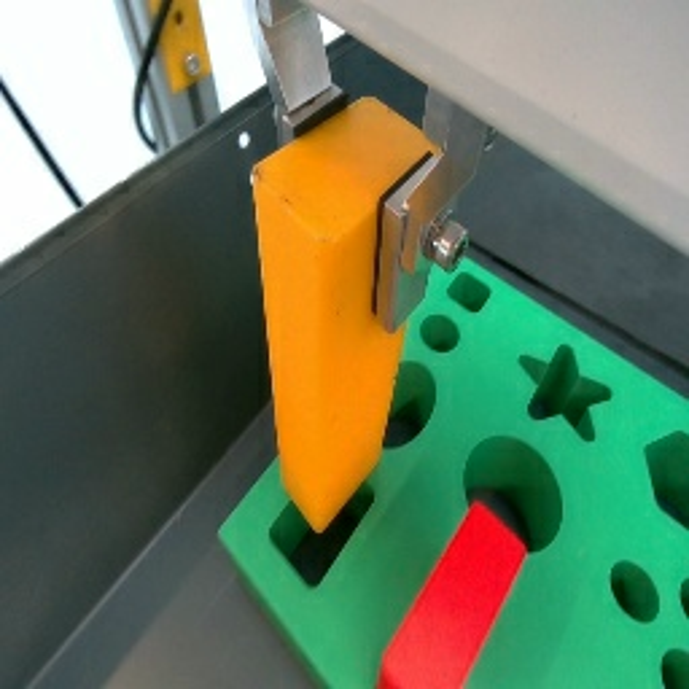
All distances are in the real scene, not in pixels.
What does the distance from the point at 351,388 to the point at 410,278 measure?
0.150 feet

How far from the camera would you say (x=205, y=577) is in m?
0.259

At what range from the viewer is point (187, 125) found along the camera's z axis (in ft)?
0.950

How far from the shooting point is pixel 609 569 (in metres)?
0.209

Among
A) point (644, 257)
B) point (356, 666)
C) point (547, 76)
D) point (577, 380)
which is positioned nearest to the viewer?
point (547, 76)

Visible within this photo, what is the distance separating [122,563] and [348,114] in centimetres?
24.4

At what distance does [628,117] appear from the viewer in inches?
2.41

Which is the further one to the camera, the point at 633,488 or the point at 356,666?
the point at 633,488

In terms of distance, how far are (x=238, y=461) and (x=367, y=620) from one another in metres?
0.134

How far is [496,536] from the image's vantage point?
166 millimetres

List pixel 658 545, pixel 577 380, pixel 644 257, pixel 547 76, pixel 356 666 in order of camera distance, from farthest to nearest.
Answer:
1. pixel 644 257
2. pixel 577 380
3. pixel 658 545
4. pixel 356 666
5. pixel 547 76

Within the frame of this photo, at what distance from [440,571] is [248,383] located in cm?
18.2

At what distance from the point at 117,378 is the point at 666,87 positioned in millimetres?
247

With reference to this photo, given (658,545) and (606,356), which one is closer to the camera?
(658,545)

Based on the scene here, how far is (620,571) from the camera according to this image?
215 mm

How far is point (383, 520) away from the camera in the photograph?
22.3 cm

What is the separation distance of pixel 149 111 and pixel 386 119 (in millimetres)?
229

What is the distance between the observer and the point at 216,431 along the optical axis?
0.292 m

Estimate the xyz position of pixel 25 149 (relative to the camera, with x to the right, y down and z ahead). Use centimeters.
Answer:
(-19.1, -9.0, 25.5)

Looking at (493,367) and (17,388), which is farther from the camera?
(493,367)

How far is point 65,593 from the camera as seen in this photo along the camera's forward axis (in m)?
0.236

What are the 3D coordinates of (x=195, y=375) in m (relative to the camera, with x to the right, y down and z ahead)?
(-0.091, 0.015, 0.271)

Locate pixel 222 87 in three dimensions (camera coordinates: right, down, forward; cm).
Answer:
(-9.3, -15.7, 33.9)
